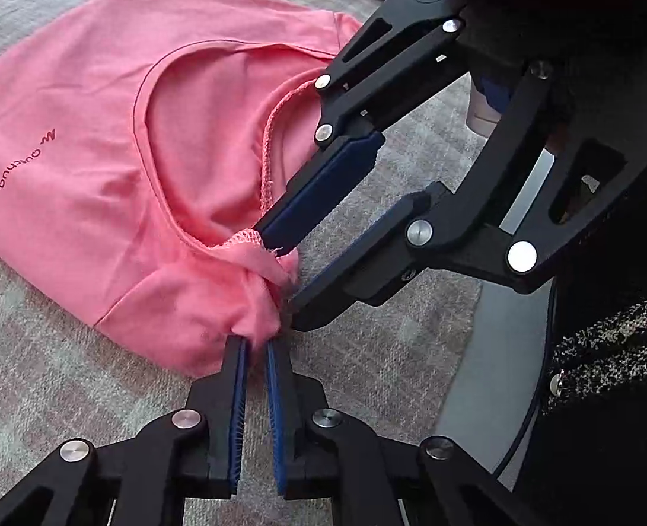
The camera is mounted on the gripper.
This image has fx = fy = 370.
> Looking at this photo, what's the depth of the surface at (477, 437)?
7.5 inches
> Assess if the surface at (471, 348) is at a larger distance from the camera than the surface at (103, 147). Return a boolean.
true
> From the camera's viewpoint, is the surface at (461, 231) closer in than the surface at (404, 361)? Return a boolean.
true
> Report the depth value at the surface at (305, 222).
5.8 inches
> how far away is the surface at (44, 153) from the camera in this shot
5.7 inches
